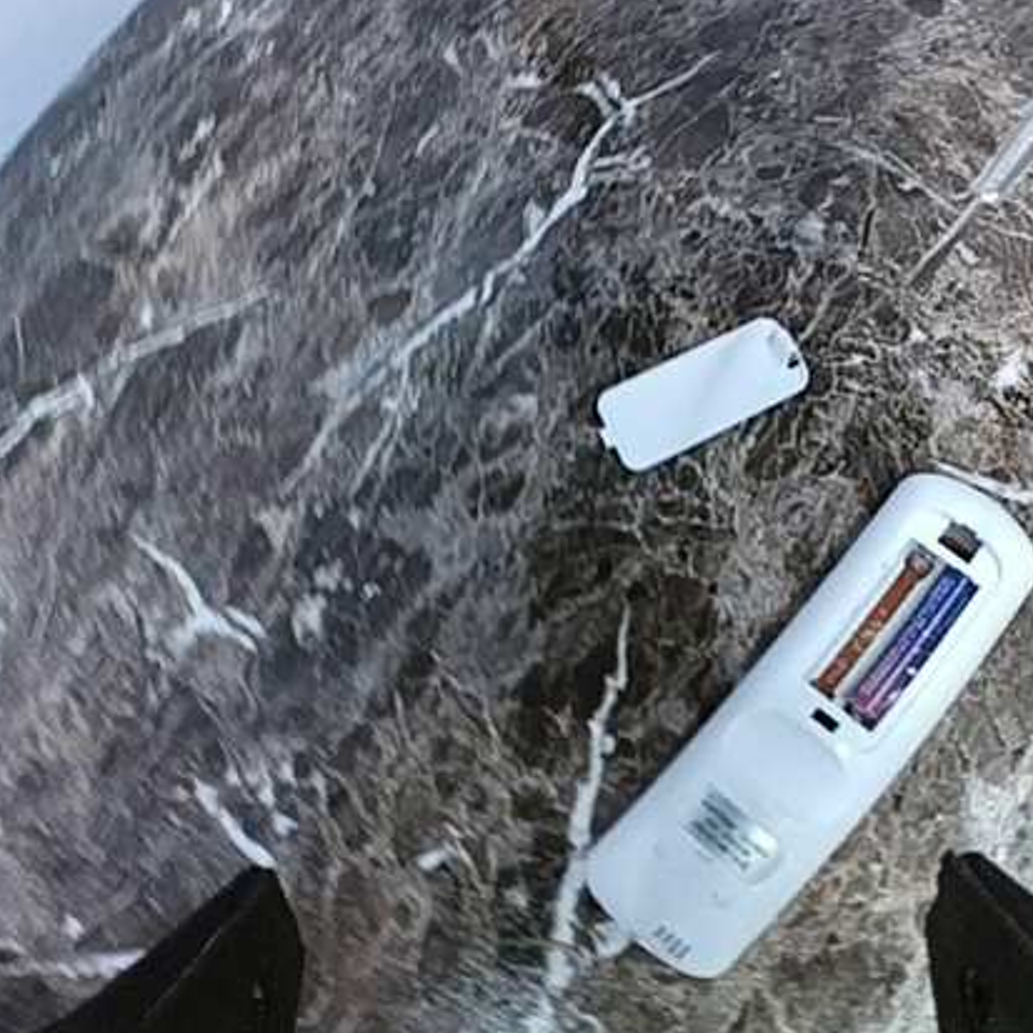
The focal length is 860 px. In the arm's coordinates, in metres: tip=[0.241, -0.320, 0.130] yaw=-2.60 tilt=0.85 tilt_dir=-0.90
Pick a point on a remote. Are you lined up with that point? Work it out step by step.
Remote: pixel (819, 771)
Where the gripper would land if lowered vertically: (684, 871)
Offset right in the picture ≈ 0.033 m
Offset up in the picture ≈ 0.021 m
Picture right, in the arm's axes = (cos(yaw), sin(yaw)) = (cos(-2.60), sin(-2.60)) = (-0.857, -0.516)
Picture up, in the arm's axes = (-sin(yaw), cos(yaw)) = (0.516, -0.857)
Move = offset right * picture right + offset up * picture up = 0.033 * (-0.857, -0.516) + 0.021 * (0.516, -0.857) = (-0.017, -0.035) m
New position = tip + move = (0.241, -0.320) + (-0.017, -0.035) = (0.224, -0.355) m
Length of the move = sqrt((-0.017)^2 + (-0.035)^2) = 0.039 m
Lined up (within 0.02 m)? 0.039 >= 0.02, so no
